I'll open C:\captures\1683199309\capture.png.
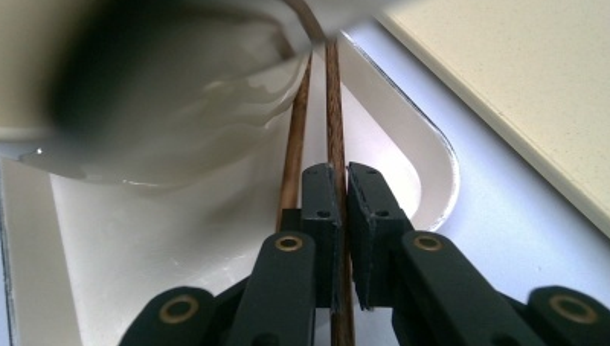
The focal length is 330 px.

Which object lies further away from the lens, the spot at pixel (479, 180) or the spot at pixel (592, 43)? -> The spot at pixel (592, 43).
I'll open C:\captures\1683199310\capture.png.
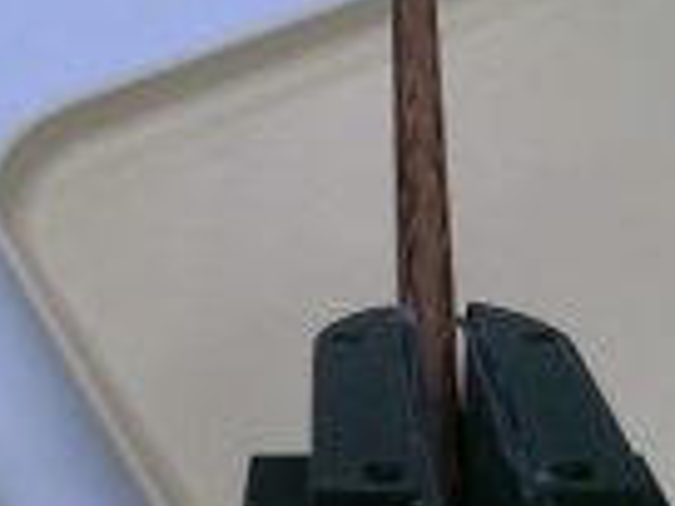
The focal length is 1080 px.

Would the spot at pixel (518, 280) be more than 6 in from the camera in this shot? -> yes
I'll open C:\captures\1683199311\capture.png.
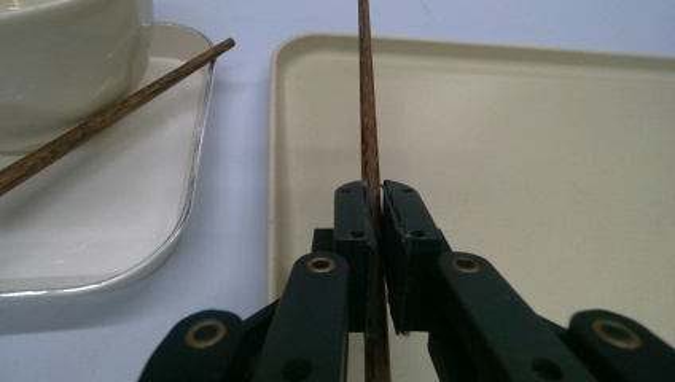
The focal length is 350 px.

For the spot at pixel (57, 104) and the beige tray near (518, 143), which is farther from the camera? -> The beige tray near (518, 143) is the more distant one.
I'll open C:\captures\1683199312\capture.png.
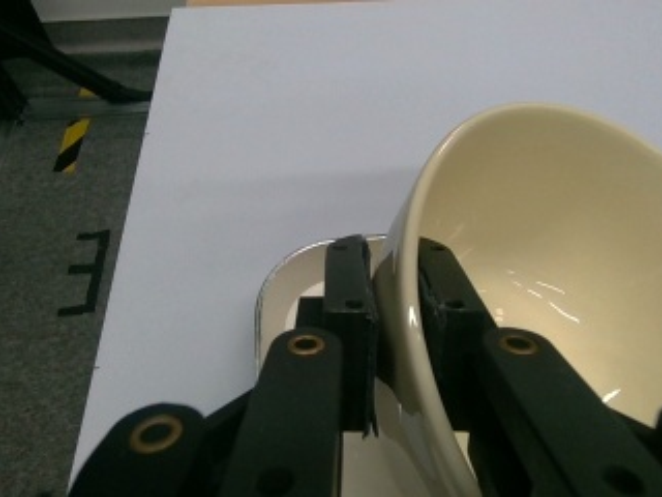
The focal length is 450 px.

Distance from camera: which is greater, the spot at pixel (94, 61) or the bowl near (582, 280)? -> It's the spot at pixel (94, 61).
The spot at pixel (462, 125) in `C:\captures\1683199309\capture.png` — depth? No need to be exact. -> It's 6 in away.
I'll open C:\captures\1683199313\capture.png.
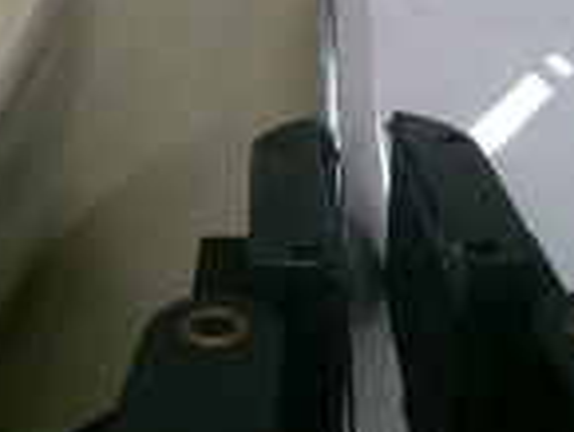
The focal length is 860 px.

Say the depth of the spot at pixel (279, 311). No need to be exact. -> Estimated at 3 in.
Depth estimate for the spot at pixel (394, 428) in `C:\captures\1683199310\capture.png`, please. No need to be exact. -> 3 in.
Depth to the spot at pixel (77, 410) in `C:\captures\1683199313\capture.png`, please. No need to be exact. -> Roughly 4 in.
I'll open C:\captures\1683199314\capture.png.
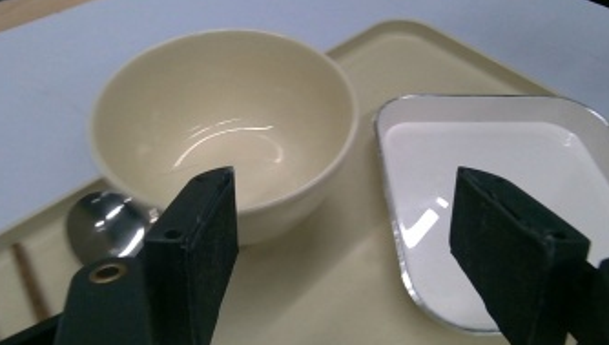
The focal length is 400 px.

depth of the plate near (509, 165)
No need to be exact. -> I'd estimate 10 in.
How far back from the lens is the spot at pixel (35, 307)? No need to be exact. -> Depth: 7 in.
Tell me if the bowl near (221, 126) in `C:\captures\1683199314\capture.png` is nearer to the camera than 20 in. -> yes
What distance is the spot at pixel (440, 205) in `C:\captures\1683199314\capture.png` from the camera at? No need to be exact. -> Depth: 9 in.
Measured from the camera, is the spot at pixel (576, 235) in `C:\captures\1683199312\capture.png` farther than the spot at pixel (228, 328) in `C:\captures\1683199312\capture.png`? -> no
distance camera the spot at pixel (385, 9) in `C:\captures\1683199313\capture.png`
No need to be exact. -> It's about 5 in away.
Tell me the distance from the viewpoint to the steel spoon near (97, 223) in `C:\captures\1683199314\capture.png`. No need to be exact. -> Roughly 8 in from the viewpoint.
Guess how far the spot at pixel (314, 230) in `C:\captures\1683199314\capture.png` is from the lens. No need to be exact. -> 9 in from the camera.
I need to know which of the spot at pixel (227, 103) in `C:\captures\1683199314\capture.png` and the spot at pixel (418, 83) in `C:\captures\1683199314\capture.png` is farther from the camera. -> The spot at pixel (418, 83) in `C:\captures\1683199314\capture.png` is further.
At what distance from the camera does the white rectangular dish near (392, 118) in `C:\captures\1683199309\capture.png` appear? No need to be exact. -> Maybe 5 in.
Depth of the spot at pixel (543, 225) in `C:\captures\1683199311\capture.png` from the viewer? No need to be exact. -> Somewhere near 6 in.
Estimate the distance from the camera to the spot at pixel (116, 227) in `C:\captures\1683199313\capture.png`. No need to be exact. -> About 5 in from the camera.
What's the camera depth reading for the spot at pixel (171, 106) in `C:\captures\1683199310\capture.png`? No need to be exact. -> Roughly 11 in.
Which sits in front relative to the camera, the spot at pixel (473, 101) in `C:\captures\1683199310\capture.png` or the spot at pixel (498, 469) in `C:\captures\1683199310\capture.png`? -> It looks like the spot at pixel (498, 469) in `C:\captures\1683199310\capture.png` is nearer.
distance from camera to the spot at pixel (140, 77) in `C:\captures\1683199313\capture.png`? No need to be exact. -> 5 in from the camera.
